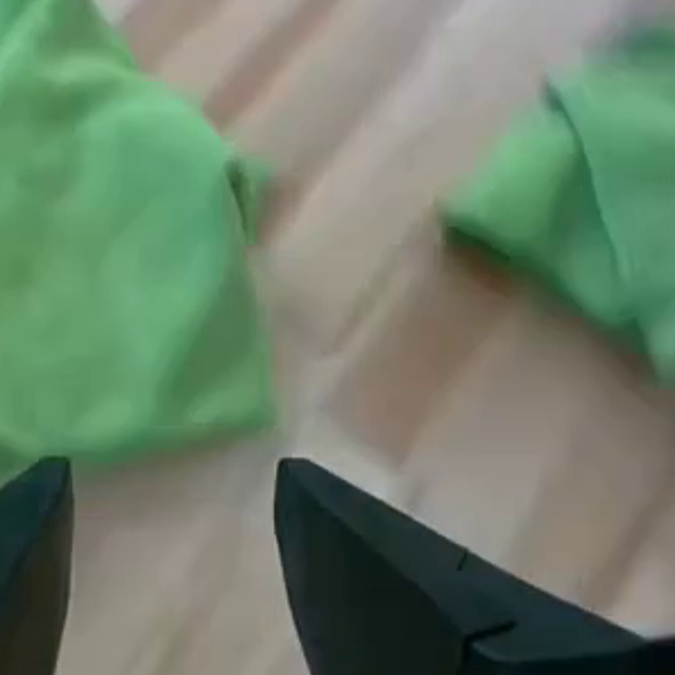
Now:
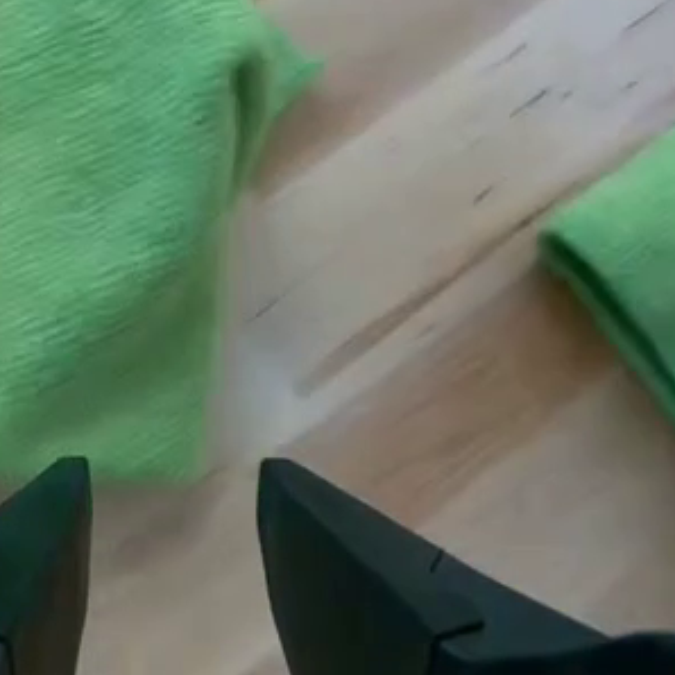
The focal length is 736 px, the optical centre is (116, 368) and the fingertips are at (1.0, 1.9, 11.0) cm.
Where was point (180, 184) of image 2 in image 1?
[216, 247]
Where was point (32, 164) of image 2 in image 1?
[130, 257]
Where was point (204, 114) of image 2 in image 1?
[217, 207]
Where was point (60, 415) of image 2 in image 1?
[183, 399]
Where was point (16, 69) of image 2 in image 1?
[107, 208]
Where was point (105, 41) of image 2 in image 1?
[149, 182]
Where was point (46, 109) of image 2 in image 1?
[128, 225]
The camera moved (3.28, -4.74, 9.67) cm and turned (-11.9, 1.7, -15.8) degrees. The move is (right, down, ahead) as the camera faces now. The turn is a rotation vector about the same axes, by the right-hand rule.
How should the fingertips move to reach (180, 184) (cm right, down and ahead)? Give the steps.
Match in image 1: (216, 247)
Lens distortion: small
With the camera's turn undone = (216, 247) rotated by (11.9, -1.7, 15.8) degrees = (251, 116)
Disparity in x = 251 − 180 = 71 px
Pixels from centre = 251 − 116 = 135 px
Depth = (focal length × move right − pixels from centre × move ahead) / disparity = (736 × 3.28 − 135 × 9.67) / 71 = (2414.08 − 1305.45) / 71 = 1108.63 / 71 = 15.6 cm
Right of the camera = (x − centre x) × depth / focal length = (180 − 116) × 15.6 / 736 = 1.4 cm
Down from the camera = (y − centre y) × depth / focal length = (184 − 368) × 15.6 / 736 = -3.9 cm
Offset = (right, down, depth) − fingertips = (1.4, -3.9, 15.6) − (1.0, 1.9, 11.0) = (0.4, -5.8, 4.6) cm
If I closed now, would that point be between the fingertips? no
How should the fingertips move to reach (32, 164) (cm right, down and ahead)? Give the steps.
Match in image 1: (130, 257)
Lens distortion: small
With the camera's turn undone = (130, 257) rotated by (11.9, -1.7, 15.8) degrees = (162, 101)
Disparity in x = 162 − 32 = 130 px
Pixels from centre = 162 − 116 = 46 px
Depth = (focal length × move right − pixels from centre × move ahead) / disparity = (736 × 3.28 − 46 × 9.67) / 130 = (2414.08 − 444.82) / 130 = 1969.26 / 130 = 15.1 cm
Right of the camera = (x − centre x) × depth / focal length = (32 − 116) × 15.1 / 736 = -1.7 cm
Down from the camera = (y − centre y) × depth / focal length = (164 − 368) × 15.1 / 736 = -4.2 cm
Offset = (right, down, depth) − fingertips = (-1.7, -4.2, 15.1) − (1.0, 1.9, 11.0) = (-2.7, -6.1, 4.1) cm
If I closed now, would that point be between the fingertips? no
